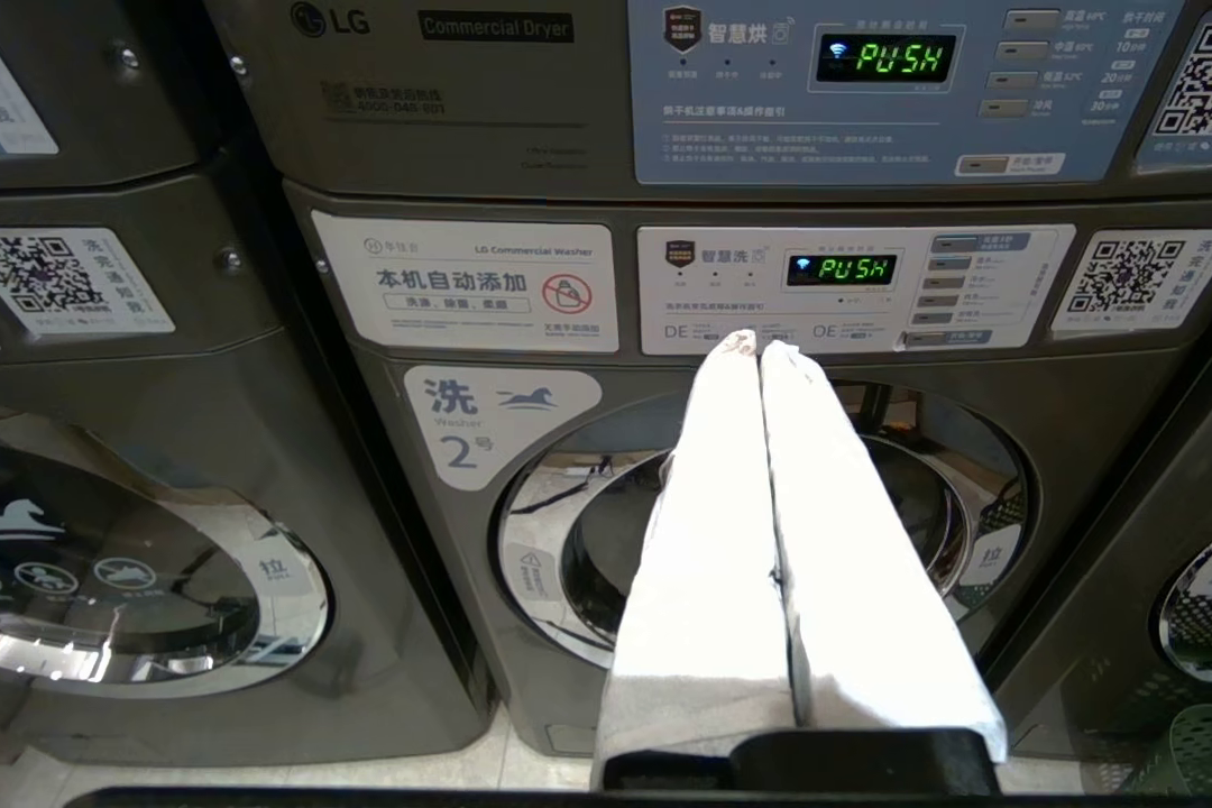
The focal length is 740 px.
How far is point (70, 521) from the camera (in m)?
0.683
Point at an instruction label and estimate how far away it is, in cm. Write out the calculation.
Position in the image: (452, 284)
Opposite edges: (336, 278), (614, 291)
Size in the image = √((614 - 336)² + (291 - 278)²) = 278 px
Physical size ≈ 18.3 cm
Depth = focal length · physical size / size in the image = 740 · 18.3 / 278 = 48.7 cm
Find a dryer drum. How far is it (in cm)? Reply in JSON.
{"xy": [587, 489], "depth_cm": 64.9}
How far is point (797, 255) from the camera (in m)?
0.464
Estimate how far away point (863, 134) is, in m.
0.405
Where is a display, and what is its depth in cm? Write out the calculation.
Position in the image: (862, 57)
Opposite edges: (819, 57), (952, 59)
Size in the image = √((952 - 819)² + (59 - 57)²) = 133 px
Physical size ≈ 7.0 cm
Depth = focal length · physical size / size in the image = 740 · 7.0 / 133 = 38.9 cm
